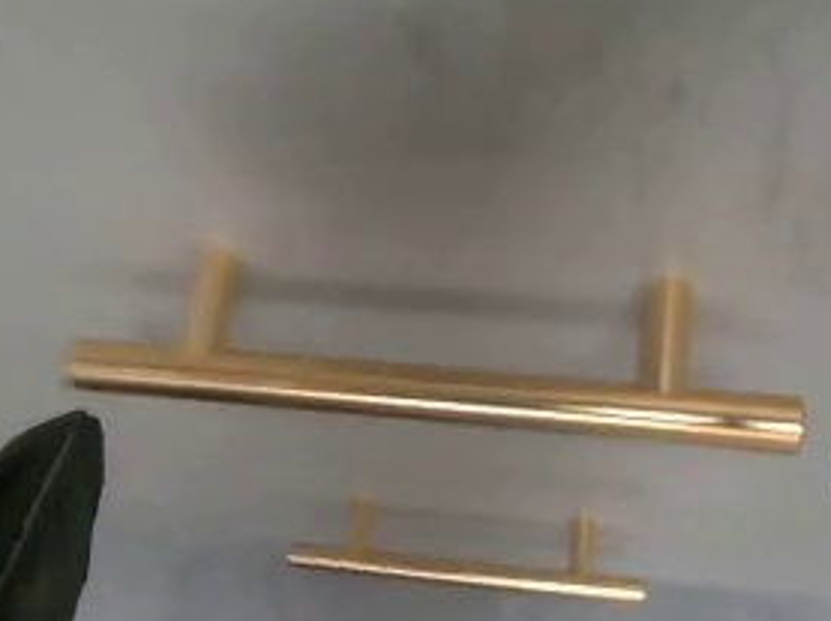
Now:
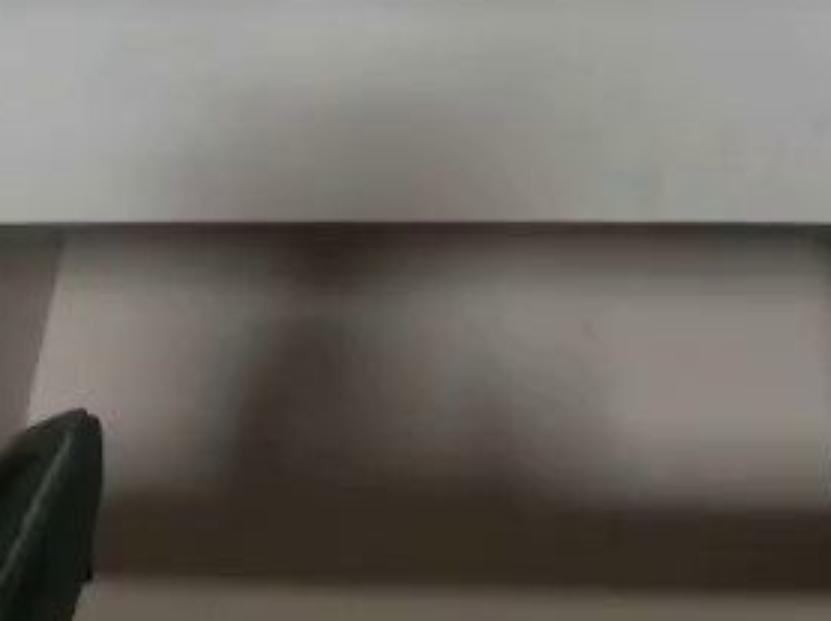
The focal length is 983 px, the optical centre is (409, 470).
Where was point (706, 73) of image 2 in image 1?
out of view
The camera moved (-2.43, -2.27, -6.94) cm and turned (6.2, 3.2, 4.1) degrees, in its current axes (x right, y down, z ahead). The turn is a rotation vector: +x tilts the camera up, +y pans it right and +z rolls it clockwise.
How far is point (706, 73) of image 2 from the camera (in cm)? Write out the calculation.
In image 1: out of view, so can't triangulate
Estimated depth ≈ 15.1 cm
